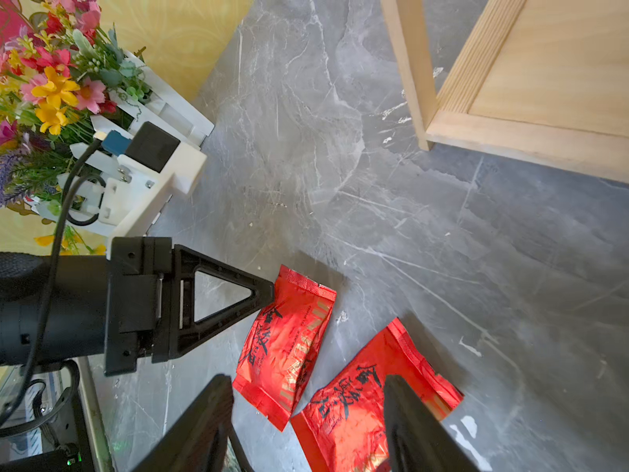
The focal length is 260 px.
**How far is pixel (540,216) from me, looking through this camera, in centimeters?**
17 centimeters

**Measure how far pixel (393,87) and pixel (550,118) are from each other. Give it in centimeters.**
13 centimeters

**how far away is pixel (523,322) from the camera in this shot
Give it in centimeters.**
16 centimeters

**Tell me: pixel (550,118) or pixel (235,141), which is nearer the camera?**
pixel (550,118)

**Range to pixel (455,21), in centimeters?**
25 centimeters

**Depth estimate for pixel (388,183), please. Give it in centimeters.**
23 centimeters

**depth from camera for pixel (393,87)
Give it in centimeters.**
26 centimeters

